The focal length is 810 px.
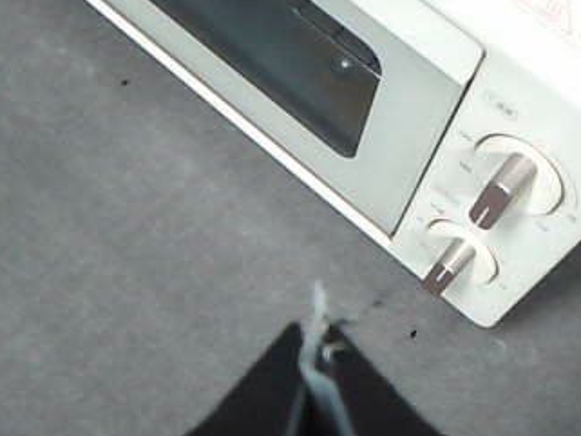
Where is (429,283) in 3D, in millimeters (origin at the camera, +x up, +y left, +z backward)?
(-29, -62, -365)

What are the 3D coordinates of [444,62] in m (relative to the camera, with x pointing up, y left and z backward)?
(0.055, -0.054, -0.282)

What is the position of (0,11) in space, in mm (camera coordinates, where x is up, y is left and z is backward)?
(122, 170, -482)

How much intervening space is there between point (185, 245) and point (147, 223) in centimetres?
2.4

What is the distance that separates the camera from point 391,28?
290mm

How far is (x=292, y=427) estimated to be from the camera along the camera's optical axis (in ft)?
0.327

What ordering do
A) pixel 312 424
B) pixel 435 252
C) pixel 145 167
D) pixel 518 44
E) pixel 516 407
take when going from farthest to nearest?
pixel 145 167, pixel 516 407, pixel 435 252, pixel 518 44, pixel 312 424

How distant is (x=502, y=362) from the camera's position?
424 mm

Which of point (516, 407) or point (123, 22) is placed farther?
point (123, 22)

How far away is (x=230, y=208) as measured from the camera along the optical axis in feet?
1.460

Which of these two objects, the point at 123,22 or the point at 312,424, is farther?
the point at 123,22

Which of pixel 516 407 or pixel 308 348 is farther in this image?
pixel 516 407

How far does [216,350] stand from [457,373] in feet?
0.405

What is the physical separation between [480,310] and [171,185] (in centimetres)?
17.8

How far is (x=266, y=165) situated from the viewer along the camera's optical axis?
45.9cm

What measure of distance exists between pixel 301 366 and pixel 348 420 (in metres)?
0.017

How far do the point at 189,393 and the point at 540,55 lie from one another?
0.238 meters

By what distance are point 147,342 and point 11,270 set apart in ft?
0.257

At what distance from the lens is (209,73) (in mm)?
428

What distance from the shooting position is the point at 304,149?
0.408 m

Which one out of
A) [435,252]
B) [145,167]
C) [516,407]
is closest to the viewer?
[435,252]

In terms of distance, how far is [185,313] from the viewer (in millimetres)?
418

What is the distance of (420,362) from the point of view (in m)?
0.420
